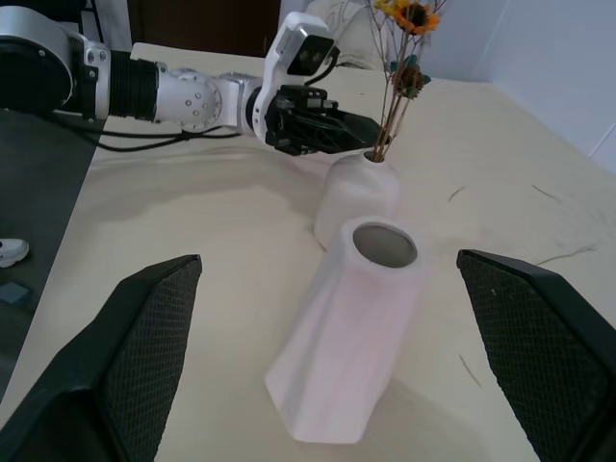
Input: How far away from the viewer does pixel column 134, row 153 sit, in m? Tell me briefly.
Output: The distance between the lens and pixel column 134, row 153 is 0.440 metres.
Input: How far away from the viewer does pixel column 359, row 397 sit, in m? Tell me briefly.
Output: The distance between the lens and pixel column 359, row 397 is 0.204 metres.
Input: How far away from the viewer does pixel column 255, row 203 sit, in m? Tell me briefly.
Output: The distance between the lens and pixel column 255, row 203 is 0.412 metres.
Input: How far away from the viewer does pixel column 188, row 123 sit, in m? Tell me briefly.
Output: The distance between the lens and pixel column 188, row 123 is 0.376 metres.
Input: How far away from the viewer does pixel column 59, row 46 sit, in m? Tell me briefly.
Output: The distance between the lens and pixel column 59, row 46 is 0.289 metres.
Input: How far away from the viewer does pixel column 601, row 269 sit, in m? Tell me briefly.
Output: The distance between the lens and pixel column 601, row 269 is 0.425 metres.
